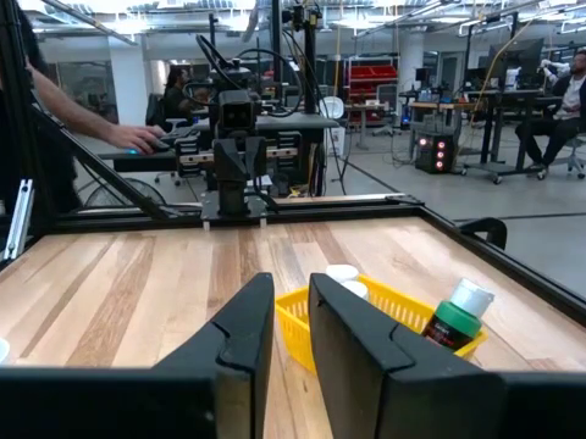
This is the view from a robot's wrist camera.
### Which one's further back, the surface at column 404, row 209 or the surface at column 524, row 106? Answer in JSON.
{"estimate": "surface at column 524, row 106"}

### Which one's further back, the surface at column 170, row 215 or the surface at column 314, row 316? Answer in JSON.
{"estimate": "surface at column 170, row 215"}

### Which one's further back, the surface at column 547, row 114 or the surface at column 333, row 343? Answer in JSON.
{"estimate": "surface at column 547, row 114"}

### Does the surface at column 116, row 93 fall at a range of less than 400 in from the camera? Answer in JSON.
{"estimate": true}

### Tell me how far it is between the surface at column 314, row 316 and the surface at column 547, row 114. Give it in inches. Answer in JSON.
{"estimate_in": 204.0}

